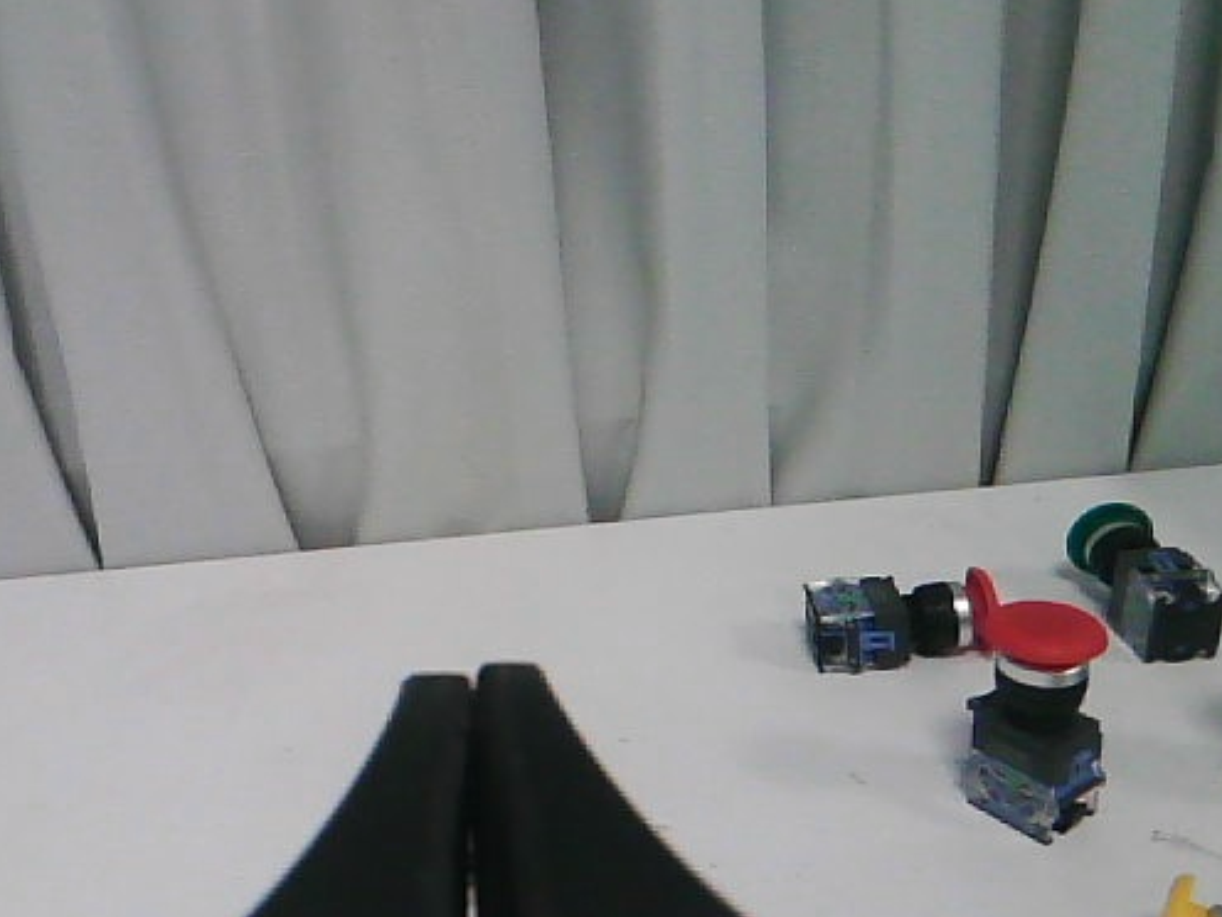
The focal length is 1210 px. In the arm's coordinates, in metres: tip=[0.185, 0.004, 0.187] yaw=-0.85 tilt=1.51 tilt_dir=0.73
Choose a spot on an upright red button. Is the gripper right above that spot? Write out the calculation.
Upright red button: pixel (1038, 708)
Where the gripper would land: (497, 823)
Gap right in the picture ~ 0.173 m
Gap up in the picture ~ 0.233 m
Picture right, in the arm's axes = (cos(yaw), sin(yaw)) = (cos(-0.85), sin(-0.85)) = (0.660, -0.751)
Picture up, in the arm's axes = (-sin(yaw), cos(yaw)) = (0.751, 0.660)
Move = gap right * picture right + gap up * picture up = 0.173 * (0.660, -0.751) + 0.233 * (0.751, 0.660) = (0.289, 0.024) m
Goal = tip + move = (0.185, 0.004) + (0.289, 0.024) = (0.474, 0.028) m
Distance to move = sqrt(0.289**2 + 0.024**2) = 0.290 m
Lined up (within 0.02 m)? 0.290 >= 0.02, so no
